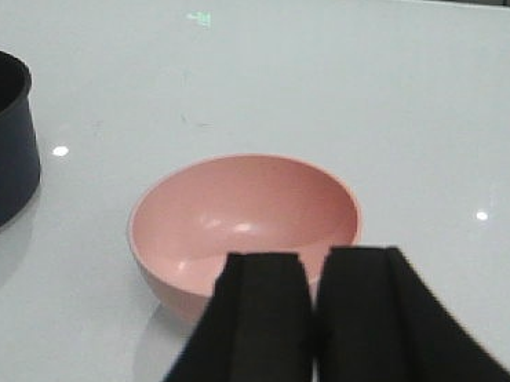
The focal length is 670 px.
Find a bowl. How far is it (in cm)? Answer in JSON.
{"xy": [244, 203], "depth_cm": 44.7}
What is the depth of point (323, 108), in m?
0.629
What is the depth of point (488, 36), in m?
0.776
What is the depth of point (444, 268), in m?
0.437
